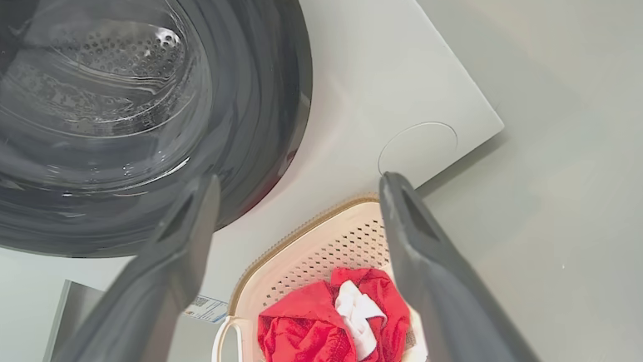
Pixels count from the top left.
### Is pixel (413, 76) or is pixel (492, 37) the farther one from the camera? Answer in a sentence.
Pixel (492, 37) is the farther one.

### What is the distance between the camera and pixel (446, 91)? Tell me briefly.
Around 50.5 centimetres.

### Along the viewing direction, how far away is pixel (45, 85)? Tell me briefly.
Roughly 45.3 centimetres from the viewpoint.

